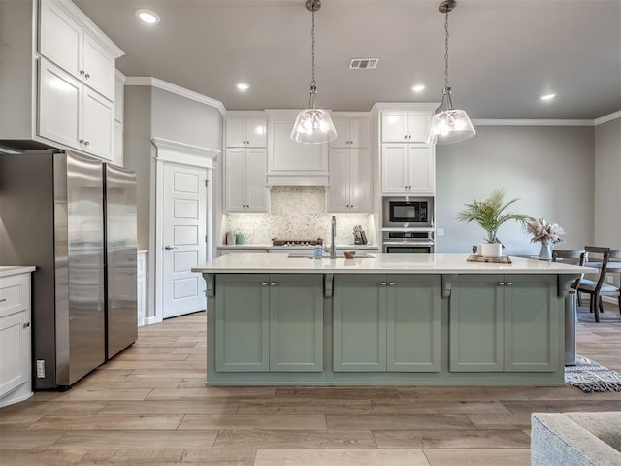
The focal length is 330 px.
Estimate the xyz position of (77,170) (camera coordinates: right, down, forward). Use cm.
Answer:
(-175, -47, 245)

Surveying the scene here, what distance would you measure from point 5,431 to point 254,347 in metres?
1.49

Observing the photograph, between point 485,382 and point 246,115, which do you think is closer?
point 485,382

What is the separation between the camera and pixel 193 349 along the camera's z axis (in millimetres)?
3219

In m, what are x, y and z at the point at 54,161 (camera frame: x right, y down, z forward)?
(-1.82, -0.51, 2.32)

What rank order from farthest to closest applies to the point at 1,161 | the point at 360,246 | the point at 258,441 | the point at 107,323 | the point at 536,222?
the point at 360,246 > the point at 536,222 > the point at 107,323 > the point at 1,161 > the point at 258,441

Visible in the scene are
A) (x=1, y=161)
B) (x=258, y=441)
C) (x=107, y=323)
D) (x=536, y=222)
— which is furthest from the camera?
(x=536, y=222)

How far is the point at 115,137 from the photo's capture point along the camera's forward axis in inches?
151

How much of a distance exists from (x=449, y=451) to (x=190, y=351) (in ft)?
7.81

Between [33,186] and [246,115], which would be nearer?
[33,186]

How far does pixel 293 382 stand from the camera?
2.45m

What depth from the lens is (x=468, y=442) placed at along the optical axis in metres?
1.83

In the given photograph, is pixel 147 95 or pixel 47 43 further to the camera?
pixel 147 95

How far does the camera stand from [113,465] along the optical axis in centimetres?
165

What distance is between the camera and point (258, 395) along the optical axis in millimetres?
2318

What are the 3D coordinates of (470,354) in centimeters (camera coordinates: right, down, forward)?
(120, 91, 245)

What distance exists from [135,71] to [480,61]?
3.94m

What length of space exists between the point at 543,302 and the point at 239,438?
91.5 inches

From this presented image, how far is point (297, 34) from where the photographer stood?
3.07 m

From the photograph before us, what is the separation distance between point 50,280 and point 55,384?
2.50 feet

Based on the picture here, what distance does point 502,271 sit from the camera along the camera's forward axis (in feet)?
7.48

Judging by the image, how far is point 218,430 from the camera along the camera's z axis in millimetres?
1925

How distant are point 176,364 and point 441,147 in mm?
4967
